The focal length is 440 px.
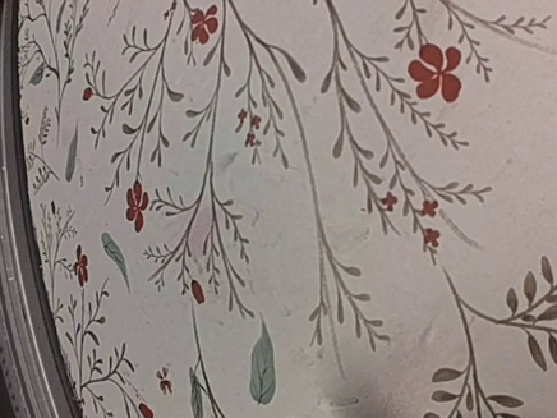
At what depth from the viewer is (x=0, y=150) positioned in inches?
12.44

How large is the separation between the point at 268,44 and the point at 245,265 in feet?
0.217

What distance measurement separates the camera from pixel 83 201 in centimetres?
20.0

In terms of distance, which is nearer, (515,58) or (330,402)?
(515,58)

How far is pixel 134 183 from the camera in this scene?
6.63 inches

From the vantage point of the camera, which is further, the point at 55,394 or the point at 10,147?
the point at 10,147

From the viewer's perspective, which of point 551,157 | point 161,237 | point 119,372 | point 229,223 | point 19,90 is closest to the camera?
point 551,157

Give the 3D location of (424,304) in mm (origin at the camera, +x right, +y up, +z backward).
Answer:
(33, -21, -92)

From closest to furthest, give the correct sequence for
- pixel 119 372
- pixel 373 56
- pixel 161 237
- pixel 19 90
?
pixel 373 56
pixel 161 237
pixel 119 372
pixel 19 90

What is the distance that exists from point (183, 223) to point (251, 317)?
42 millimetres

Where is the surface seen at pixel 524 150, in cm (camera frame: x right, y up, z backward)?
(5.0, 1.3, -7.9)

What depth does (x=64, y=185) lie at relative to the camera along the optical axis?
217 millimetres

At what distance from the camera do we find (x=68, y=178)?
21.4 centimetres

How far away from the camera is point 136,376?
0.171 m

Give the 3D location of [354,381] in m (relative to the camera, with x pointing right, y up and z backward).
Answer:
(0.019, -0.044, -0.103)

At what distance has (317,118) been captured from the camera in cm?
11.2

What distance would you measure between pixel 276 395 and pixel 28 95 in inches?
10.62

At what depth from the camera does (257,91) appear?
0.126 meters

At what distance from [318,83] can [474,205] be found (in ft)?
0.170

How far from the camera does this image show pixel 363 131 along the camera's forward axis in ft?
0.339

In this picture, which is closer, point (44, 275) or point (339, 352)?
point (339, 352)
